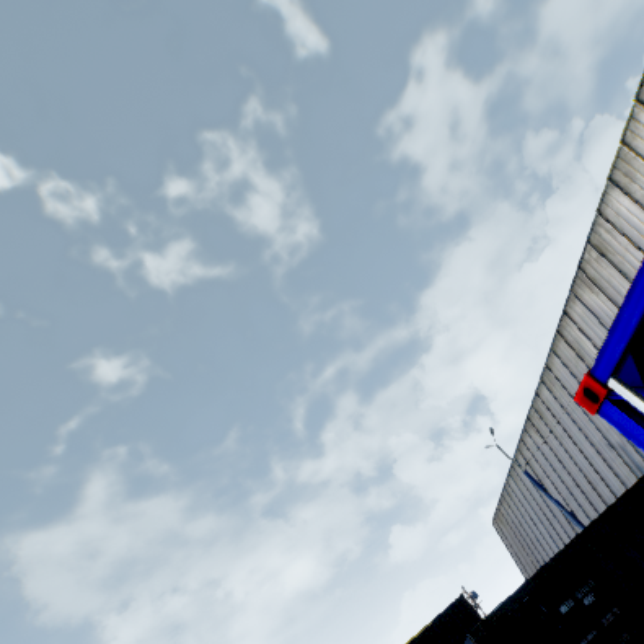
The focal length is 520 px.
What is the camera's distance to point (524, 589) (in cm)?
830

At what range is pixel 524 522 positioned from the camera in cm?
3894

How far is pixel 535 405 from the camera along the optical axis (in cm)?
3062

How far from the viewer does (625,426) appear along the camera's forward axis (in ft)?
7.34

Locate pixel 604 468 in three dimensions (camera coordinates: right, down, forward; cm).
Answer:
(1512, 786, 2540)

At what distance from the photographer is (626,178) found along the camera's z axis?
731 inches

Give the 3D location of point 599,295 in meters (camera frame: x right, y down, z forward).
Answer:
(12.14, -1.00, 21.84)

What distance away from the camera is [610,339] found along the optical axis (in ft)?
6.85

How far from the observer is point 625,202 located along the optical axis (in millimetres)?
18940

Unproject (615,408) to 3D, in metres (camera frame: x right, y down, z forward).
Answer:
(1.37, 0.41, 2.24)

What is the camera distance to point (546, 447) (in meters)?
30.9

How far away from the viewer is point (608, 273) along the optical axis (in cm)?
2083
